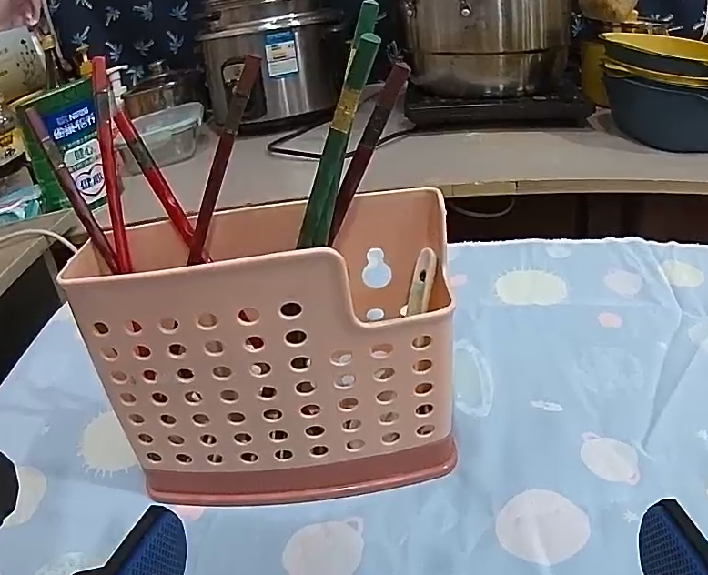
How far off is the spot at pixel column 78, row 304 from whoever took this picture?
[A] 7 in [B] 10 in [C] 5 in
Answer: B
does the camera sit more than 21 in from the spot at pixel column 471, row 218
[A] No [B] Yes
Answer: B
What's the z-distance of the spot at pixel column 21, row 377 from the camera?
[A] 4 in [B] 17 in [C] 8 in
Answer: B
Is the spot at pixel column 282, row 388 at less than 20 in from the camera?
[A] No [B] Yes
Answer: B
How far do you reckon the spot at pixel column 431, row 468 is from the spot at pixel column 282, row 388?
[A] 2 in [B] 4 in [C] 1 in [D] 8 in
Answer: B
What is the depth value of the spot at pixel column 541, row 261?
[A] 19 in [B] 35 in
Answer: A
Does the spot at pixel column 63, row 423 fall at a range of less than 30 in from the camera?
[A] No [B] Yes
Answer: B
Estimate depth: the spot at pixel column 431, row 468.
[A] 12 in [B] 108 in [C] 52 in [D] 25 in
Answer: A
